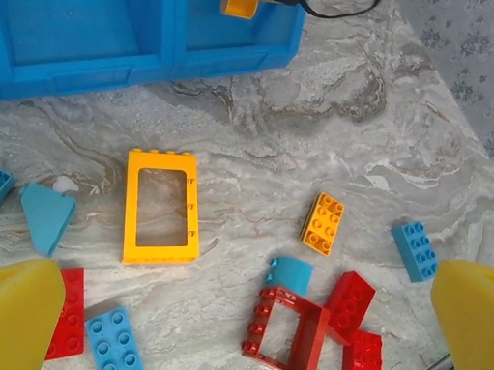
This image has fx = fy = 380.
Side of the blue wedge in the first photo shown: left.
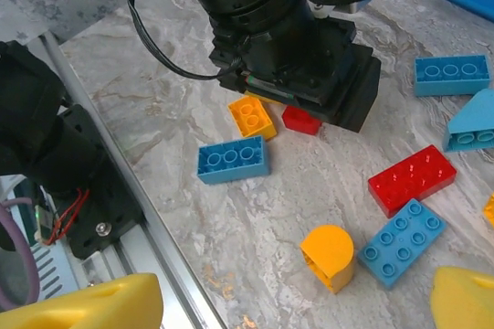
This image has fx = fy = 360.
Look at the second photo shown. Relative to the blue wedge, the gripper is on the left.
